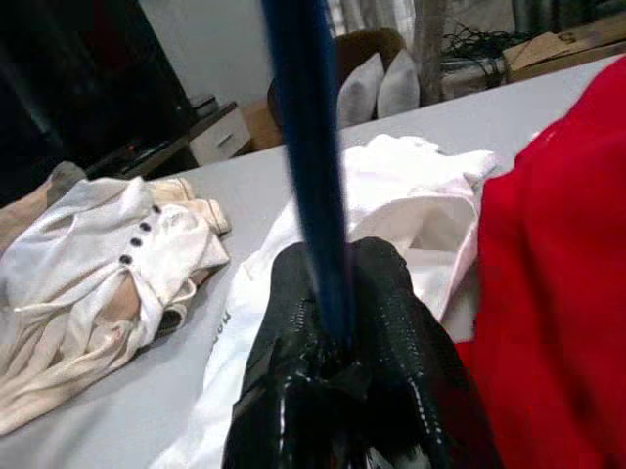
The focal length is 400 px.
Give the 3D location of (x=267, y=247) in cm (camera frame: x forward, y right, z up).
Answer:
(35.3, -4.2, -1.7)

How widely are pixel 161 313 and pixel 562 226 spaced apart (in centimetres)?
31.4

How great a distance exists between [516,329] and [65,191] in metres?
0.39

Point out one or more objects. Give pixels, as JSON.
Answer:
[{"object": "blue hanger", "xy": [310, 165]}]

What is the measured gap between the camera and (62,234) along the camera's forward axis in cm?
36.2

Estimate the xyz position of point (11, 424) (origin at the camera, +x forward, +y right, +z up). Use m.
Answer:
(0.297, -0.228, -0.147)

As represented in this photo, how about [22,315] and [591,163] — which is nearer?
[591,163]

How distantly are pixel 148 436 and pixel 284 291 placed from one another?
0.23m

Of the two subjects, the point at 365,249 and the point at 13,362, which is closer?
the point at 365,249

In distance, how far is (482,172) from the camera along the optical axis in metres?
0.36

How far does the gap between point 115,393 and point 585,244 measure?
31.2cm

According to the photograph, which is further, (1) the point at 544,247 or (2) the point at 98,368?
(2) the point at 98,368

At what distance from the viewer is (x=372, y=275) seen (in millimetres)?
74

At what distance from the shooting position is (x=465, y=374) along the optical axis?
62mm

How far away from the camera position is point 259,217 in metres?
0.49

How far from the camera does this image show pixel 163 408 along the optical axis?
0.873 feet

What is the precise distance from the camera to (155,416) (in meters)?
0.26

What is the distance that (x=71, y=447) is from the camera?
0.26 metres
